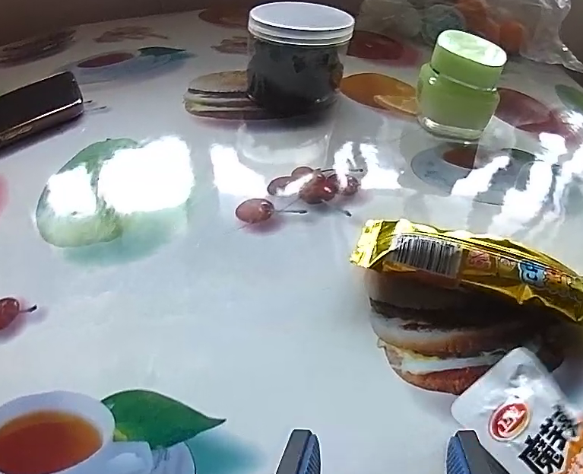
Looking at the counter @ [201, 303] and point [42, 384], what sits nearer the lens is point [42, 384].
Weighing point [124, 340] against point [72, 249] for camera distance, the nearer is point [124, 340].
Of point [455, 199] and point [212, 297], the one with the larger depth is point [455, 199].
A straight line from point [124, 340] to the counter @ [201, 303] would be 3.5 cm long.
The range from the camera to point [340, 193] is 24.5 cm.
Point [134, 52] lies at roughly 37.8 cm from the camera.
